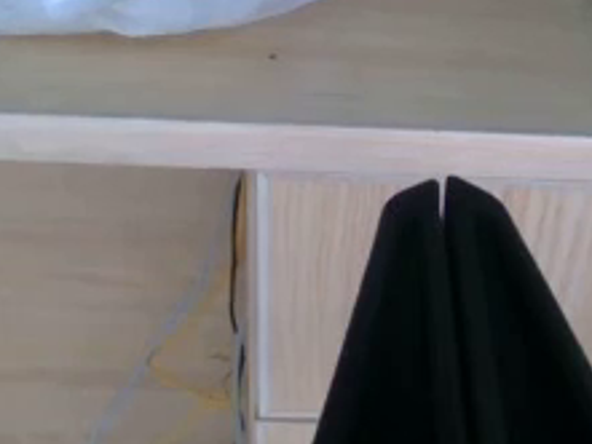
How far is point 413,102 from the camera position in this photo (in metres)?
0.308

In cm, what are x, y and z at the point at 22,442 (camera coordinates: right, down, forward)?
(-33.4, 27.3, 108.6)

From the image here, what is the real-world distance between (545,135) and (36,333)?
783mm

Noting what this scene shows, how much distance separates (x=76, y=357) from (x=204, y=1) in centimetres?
76.7

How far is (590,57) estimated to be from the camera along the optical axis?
0.338 m

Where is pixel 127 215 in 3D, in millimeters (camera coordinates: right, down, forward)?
(-163, -4, 859)

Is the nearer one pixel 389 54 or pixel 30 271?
pixel 389 54

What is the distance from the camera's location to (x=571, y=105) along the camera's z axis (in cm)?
31.0

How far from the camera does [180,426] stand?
106.0cm

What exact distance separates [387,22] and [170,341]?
66.6 centimetres

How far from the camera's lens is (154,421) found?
1055 millimetres

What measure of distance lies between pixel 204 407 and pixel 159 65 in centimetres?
75.9

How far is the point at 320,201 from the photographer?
31.1 cm

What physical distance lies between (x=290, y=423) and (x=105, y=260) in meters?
0.545

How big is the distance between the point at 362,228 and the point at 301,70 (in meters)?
0.064

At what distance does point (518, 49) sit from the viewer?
344 mm

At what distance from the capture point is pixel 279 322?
0.348 meters

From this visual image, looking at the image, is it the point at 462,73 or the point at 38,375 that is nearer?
the point at 462,73

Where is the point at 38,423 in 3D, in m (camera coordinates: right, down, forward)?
(-0.308, 0.245, 1.064)

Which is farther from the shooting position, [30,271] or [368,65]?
[30,271]

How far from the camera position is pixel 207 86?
1.046 ft
